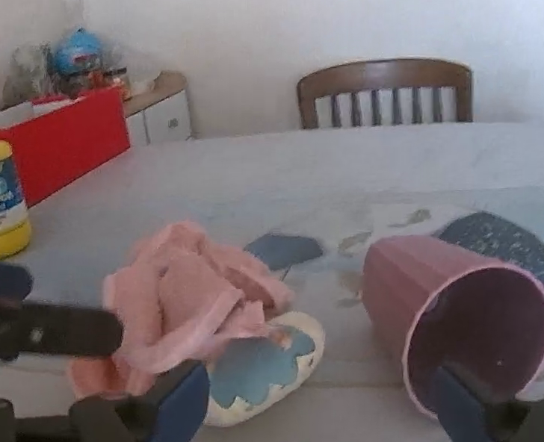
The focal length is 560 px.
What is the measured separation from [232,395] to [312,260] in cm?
20.0

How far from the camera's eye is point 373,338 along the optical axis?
0.313m

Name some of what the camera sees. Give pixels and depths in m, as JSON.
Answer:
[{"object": "red box", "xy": [68, 151], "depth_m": 0.757}]

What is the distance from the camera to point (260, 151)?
76.1 cm

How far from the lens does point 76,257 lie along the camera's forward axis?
1.638 feet

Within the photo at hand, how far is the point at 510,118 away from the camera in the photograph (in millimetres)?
1386

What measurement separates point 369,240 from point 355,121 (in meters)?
1.046

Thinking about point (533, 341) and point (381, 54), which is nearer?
point (533, 341)

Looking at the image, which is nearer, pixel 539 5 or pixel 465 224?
pixel 465 224

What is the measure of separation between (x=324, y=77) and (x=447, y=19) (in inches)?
14.15

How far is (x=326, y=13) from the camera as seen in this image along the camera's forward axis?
4.546ft

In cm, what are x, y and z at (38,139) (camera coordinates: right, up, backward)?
(-31.3, 11.0, -69.2)

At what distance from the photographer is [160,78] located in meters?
1.500

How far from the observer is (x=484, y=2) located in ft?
4.218

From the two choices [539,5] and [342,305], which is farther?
[539,5]

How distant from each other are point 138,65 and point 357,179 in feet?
3.708

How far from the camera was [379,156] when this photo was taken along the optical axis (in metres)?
0.664

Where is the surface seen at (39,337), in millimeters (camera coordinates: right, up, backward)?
(-89, -43, -195)
